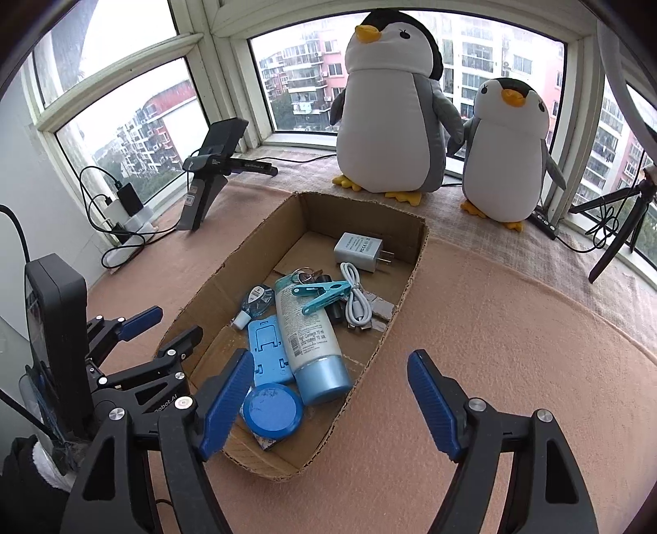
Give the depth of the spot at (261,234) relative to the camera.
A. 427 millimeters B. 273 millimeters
B
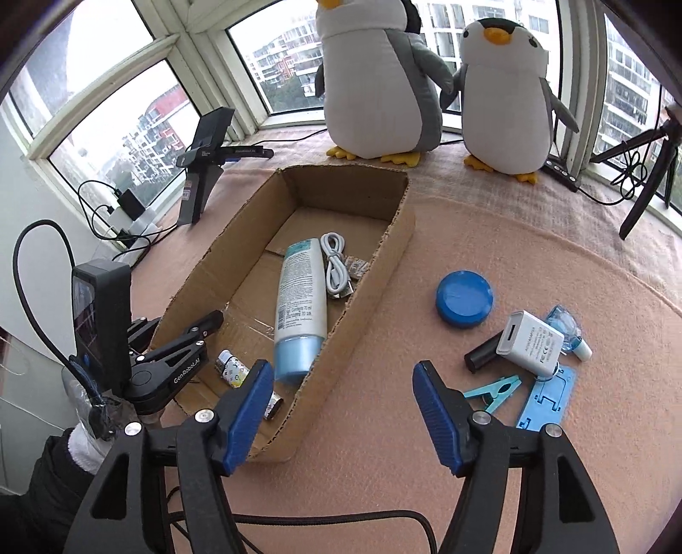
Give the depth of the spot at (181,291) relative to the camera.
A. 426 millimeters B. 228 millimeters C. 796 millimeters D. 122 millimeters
B
